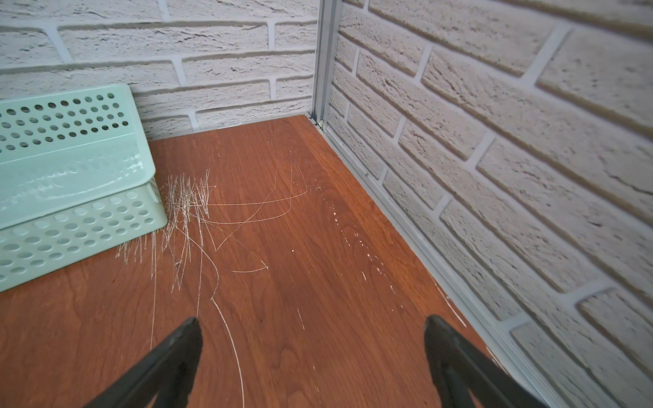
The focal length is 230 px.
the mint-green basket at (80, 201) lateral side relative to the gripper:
Left.
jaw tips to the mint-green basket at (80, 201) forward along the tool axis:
135 mm.
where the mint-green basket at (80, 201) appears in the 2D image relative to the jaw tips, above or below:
Above.
